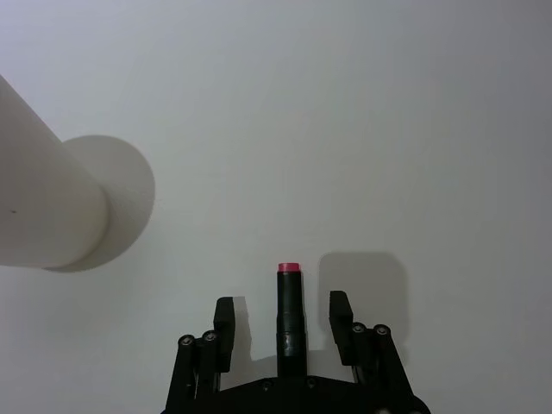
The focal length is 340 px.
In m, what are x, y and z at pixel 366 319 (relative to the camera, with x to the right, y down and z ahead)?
(0.058, 0.070, 0.211)

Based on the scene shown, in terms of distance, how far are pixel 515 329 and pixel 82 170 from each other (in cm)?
28.2

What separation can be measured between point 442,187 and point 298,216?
10.3 centimetres

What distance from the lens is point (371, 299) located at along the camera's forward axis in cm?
21.5

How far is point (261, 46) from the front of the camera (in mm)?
266

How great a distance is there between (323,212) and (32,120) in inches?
6.51

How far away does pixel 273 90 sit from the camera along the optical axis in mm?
254

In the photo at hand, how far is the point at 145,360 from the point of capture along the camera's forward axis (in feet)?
0.66

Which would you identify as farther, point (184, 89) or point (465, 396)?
point (184, 89)

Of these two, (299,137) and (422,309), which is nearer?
(422,309)

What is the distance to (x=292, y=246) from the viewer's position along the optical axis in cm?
22.2

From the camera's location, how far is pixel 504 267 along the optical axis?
0.22 metres

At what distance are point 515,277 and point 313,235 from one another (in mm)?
136

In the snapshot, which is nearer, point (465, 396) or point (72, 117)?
point (465, 396)

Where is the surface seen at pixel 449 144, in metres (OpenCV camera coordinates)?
(0.128, -0.046, 0.245)

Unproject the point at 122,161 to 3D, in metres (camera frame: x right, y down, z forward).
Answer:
(-0.104, -0.031, 0.233)

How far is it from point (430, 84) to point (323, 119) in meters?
0.09

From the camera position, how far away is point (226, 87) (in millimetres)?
253

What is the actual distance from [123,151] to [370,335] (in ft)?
0.64

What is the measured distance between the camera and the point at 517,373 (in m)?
0.21

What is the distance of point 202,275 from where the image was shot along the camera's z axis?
214 mm
